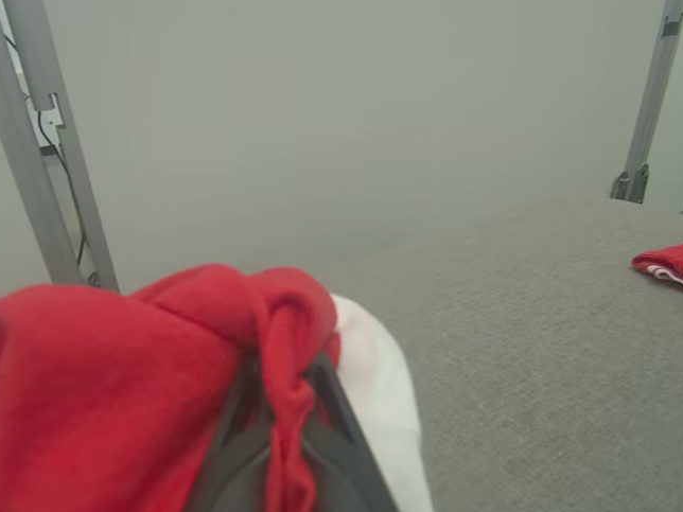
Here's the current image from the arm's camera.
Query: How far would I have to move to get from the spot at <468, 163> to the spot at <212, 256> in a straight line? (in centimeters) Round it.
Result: About 44 cm.
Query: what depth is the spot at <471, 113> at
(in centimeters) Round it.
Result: About 84 cm.
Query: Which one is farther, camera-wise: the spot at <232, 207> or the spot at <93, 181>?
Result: The spot at <232, 207>.
